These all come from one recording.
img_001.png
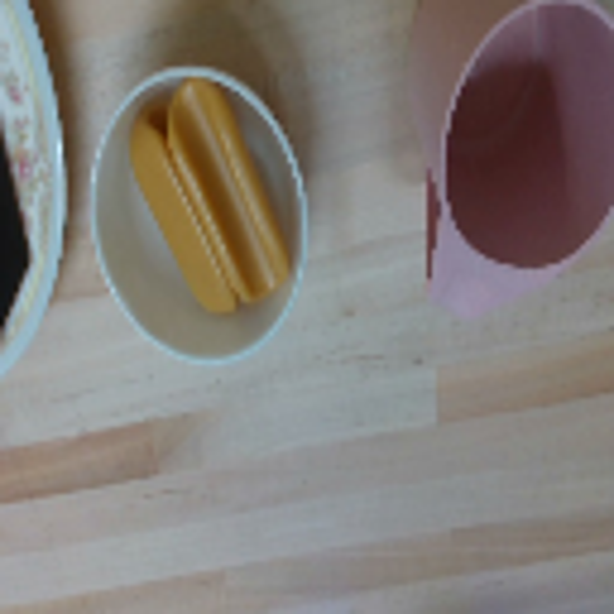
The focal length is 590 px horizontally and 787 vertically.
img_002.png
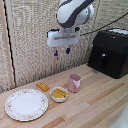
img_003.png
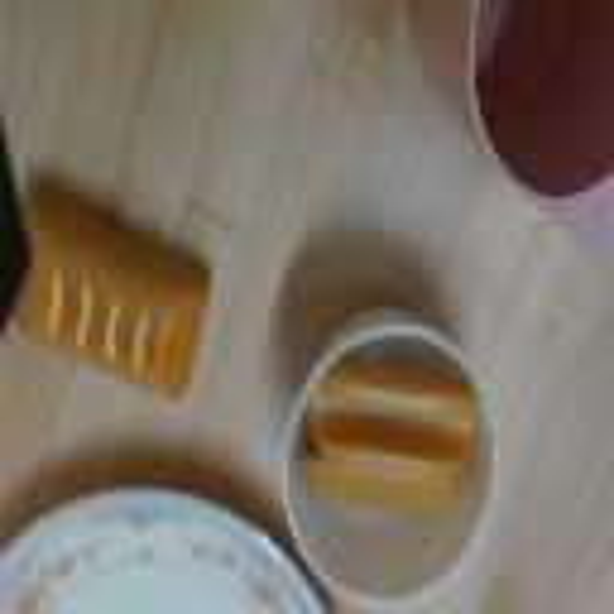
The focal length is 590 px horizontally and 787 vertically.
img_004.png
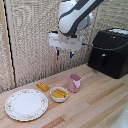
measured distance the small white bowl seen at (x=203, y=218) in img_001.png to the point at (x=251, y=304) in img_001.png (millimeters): 42
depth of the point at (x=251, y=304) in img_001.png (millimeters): 298
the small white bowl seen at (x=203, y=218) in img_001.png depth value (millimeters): 275
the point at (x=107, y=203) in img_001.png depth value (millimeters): 276
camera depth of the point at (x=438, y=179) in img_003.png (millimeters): 280
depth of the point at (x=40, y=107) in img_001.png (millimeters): 279
